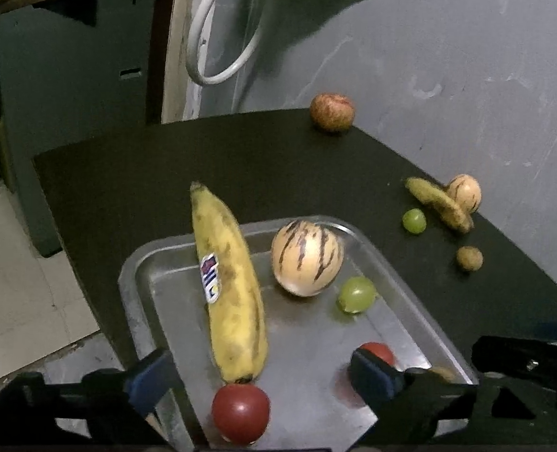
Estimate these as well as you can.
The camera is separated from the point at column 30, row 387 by 3.0 in.
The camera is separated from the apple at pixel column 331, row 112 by 19.2 in.
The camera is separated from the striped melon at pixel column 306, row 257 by 8.9 in.
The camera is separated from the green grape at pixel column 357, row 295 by 9.8 in.
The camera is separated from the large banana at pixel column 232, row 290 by 8.2 in.
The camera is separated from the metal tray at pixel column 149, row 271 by 9.3 in.
